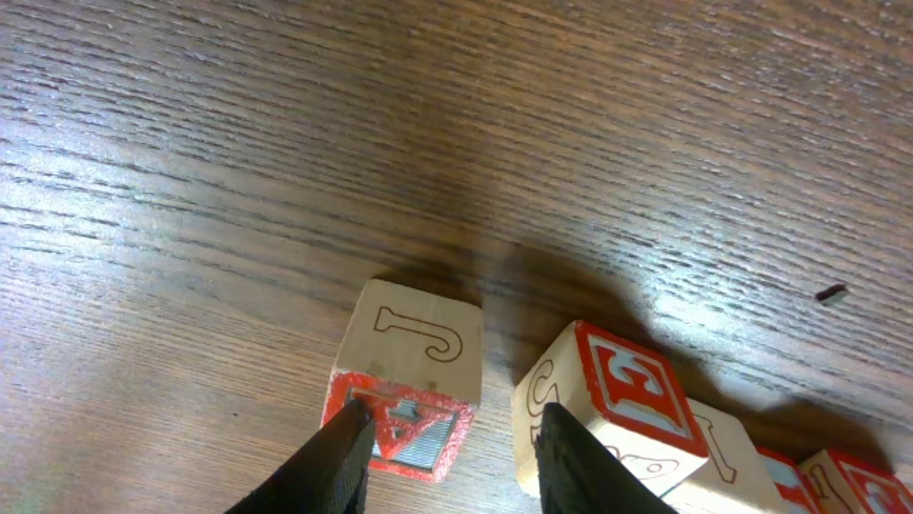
the red-lettered wooden cube at (858, 490) depth ... 12.3 centimetres
viewer distance to the bird block at (407, 366) ... 9.3 centimetres
the bird block at (407, 366) real width ... 2.9 centimetres
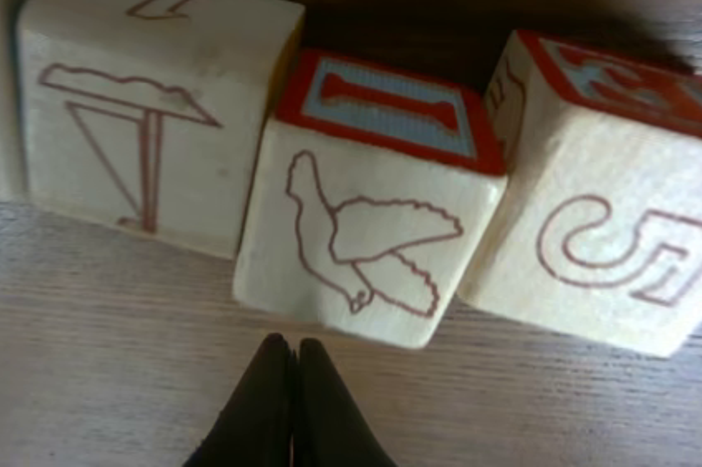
the bird block at (381, 178) depth ... 6.4 centimetres
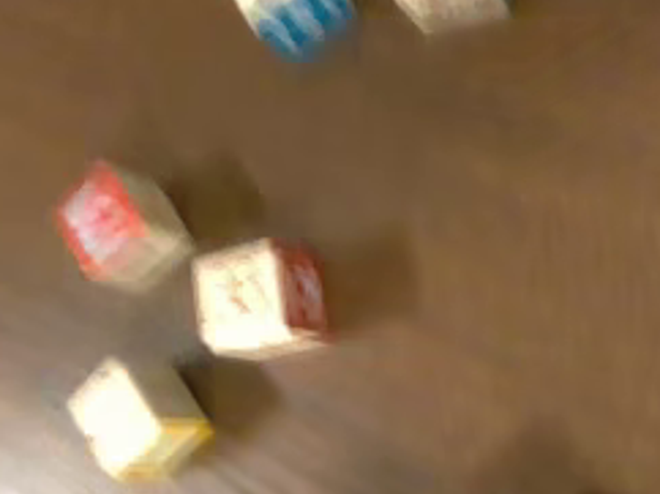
the red-lettered wooden cube at (118, 222) depth ... 31.3 centimetres
